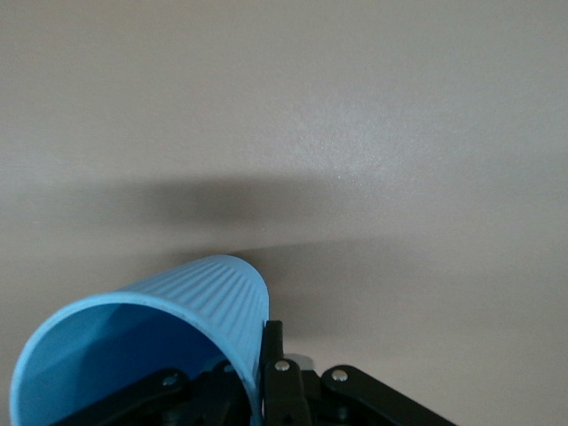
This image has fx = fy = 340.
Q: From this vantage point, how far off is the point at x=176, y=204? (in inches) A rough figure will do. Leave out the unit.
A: 9
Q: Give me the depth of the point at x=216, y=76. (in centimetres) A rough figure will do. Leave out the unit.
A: 21
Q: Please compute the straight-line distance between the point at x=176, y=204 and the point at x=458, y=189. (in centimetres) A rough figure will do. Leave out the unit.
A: 18
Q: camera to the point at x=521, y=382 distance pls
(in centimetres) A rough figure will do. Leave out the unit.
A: 23
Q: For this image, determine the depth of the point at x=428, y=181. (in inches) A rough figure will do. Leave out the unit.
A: 8
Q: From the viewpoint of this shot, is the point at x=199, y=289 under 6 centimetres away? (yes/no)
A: no
